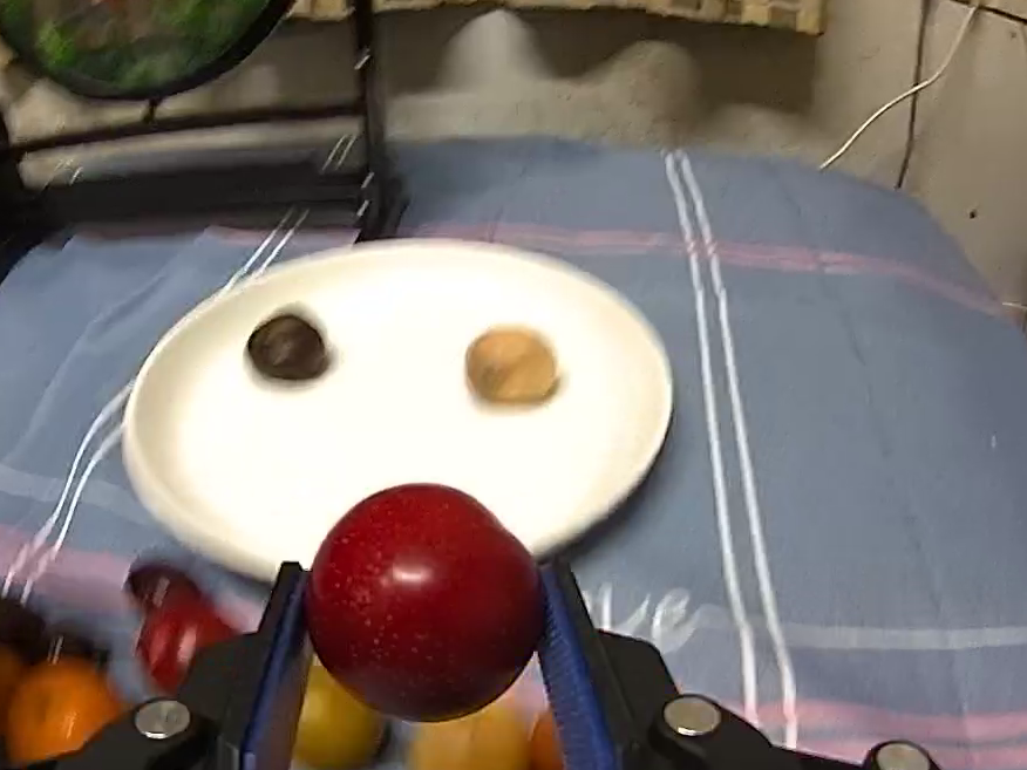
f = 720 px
**Question:** What's the distance to the dark red plum from the camera position?
**Answer:** 3.9 inches.

**Question:** Measure the width of the dark red plum from the image.
**Answer:** 1.5 inches.

